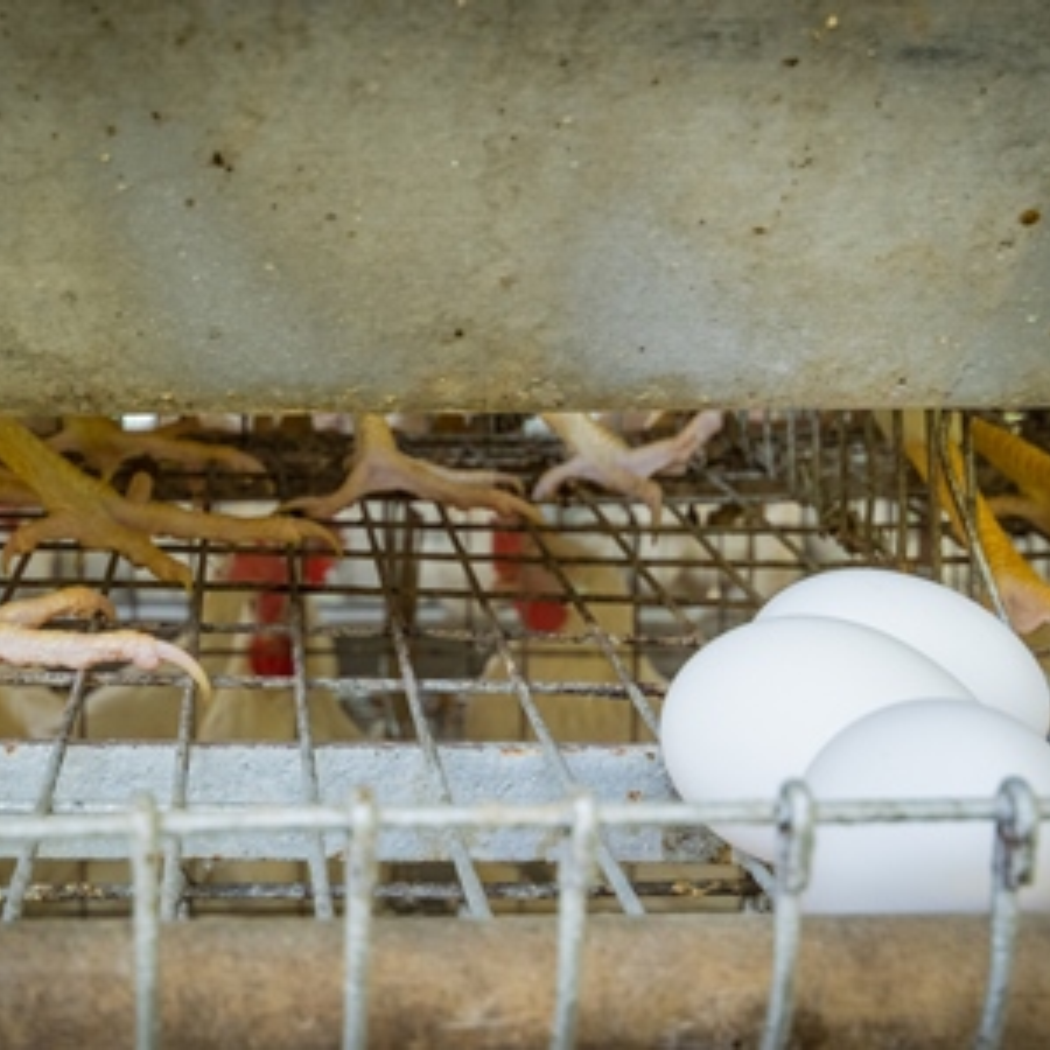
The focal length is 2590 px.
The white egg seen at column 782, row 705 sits 458 mm from the camera.
